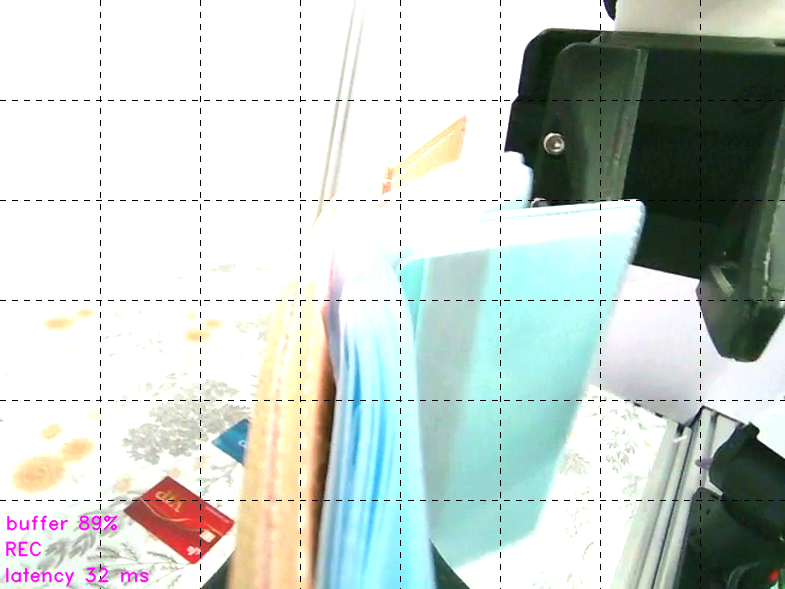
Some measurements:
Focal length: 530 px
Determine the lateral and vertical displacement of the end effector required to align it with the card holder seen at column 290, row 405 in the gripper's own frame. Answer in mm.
Slide 6 mm left and 31 mm up.

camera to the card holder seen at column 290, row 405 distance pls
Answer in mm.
It's 66 mm away.

